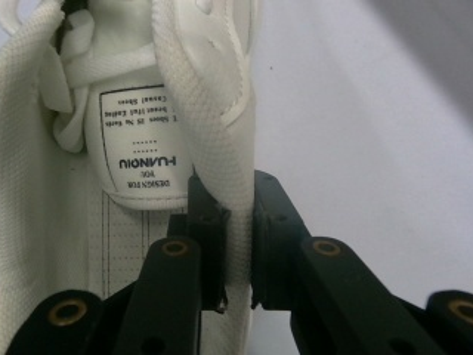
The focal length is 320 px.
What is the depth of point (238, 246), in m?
0.089
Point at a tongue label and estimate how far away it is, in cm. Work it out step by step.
Pixel: (148, 161)
Endpoints: (139, 88), (153, 198)
Size in the image = √((153 - 139)² + (198 - 88)²) = 111 px
Physical size ≈ 4.3 cm
Depth = focal length × physical size / size in the image = 320 × 4.3 / 111 = 12.4 cm
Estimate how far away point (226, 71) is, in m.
0.092
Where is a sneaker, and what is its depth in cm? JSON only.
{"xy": [114, 102], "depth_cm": 13.0}
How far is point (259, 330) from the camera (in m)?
0.156
